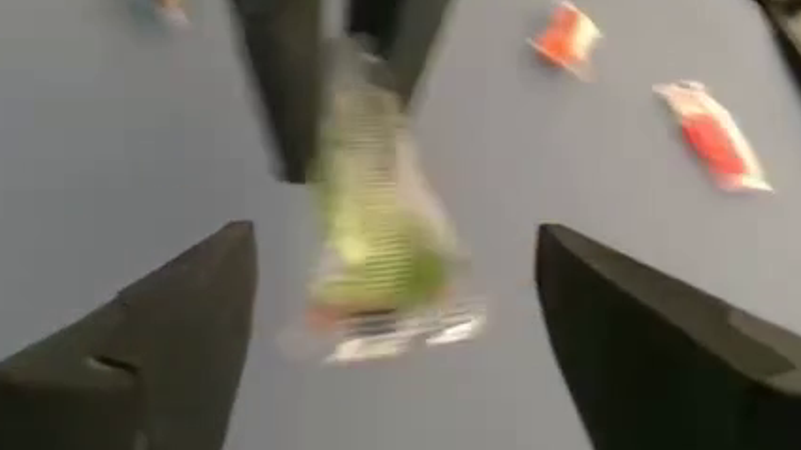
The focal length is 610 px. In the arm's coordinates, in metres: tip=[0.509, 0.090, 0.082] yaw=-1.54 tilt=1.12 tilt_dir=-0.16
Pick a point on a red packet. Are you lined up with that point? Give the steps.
Red packet: pixel (715, 136)
Where the gripper would land if lowered straight down: (399, 242)
Gap right in the image ≈ 0.253 m
Gap up in the image ≈ 0.175 m
Image right, in the arm's axes = (cos(yaw), sin(yaw)) = (cos(-1.54), sin(-1.54)) = (0.031, -1.000)
Image up, in the arm's axes = (-sin(yaw), cos(yaw)) = (1.000, 0.031)
Move = gap right × image right + gap up × image up = 0.253 × (0.031, -1.000) + 0.175 × (1.000, 0.031) = (0.183, -0.248) m
Goal = tip + move = (0.509, 0.090) + (0.183, -0.248) = (0.692, -0.158) m
Length of the move = √(0.183² + (-0.248)²) = 0.308 m
Lined up (within 0.02 m)? 0.308 ≥ 0.02, so no
